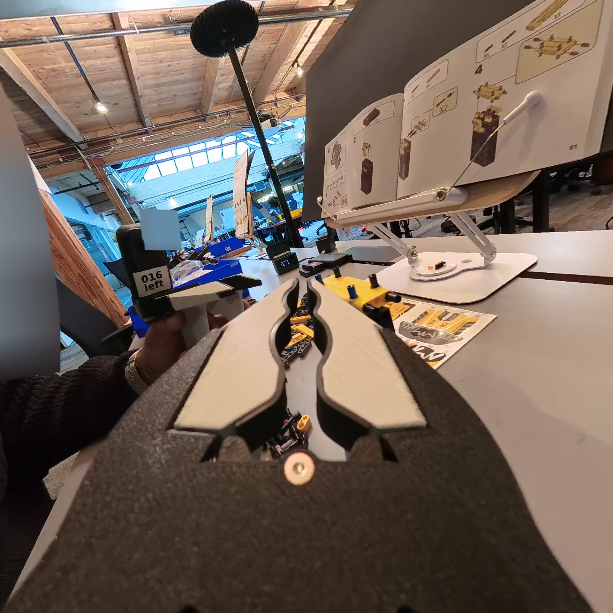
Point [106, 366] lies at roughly 33.7 centimeters from the camera.
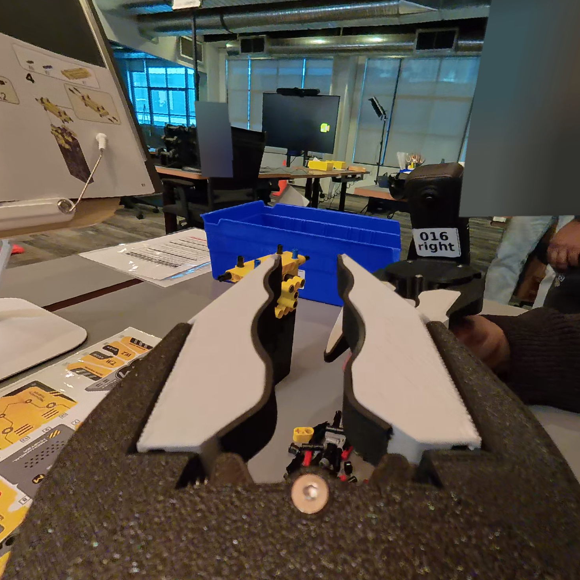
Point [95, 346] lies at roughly 34.2 centimeters from the camera.
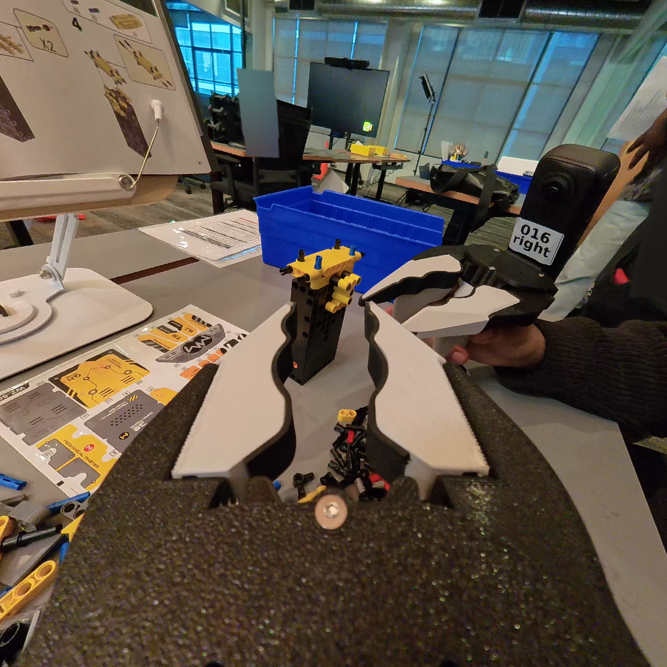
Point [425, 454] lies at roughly 6.6 centimeters from the camera.
